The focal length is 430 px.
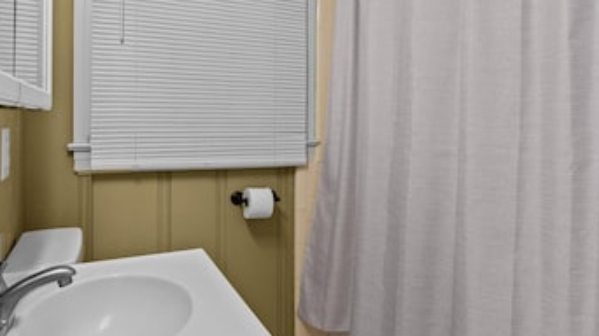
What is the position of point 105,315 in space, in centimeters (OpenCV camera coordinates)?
(-49, 37, 122)

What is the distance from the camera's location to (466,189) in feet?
3.49

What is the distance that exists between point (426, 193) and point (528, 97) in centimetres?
43

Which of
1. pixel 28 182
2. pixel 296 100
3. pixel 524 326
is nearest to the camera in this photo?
pixel 524 326

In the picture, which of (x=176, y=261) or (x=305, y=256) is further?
(x=305, y=256)

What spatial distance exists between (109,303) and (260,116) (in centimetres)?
80

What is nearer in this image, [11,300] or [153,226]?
[11,300]

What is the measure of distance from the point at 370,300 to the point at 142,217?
0.84 m

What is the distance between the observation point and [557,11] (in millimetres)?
819

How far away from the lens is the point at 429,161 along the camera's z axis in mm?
1224

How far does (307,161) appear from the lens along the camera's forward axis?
5.97 ft

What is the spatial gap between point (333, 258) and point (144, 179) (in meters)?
0.75

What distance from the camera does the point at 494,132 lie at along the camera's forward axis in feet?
3.25

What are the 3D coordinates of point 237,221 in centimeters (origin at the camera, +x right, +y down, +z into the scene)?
(-24, 20, 177)

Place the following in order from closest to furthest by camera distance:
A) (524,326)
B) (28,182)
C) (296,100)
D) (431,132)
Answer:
(524,326)
(431,132)
(28,182)
(296,100)

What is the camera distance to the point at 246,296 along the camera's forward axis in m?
1.82

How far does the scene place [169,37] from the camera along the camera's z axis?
153 centimetres

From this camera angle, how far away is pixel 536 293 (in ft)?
3.01

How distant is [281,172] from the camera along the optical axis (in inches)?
71.5

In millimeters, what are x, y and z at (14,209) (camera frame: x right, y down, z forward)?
(-828, 109, 1363)

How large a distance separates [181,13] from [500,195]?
3.98 ft

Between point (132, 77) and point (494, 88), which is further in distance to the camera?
point (132, 77)

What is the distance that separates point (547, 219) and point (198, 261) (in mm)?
968
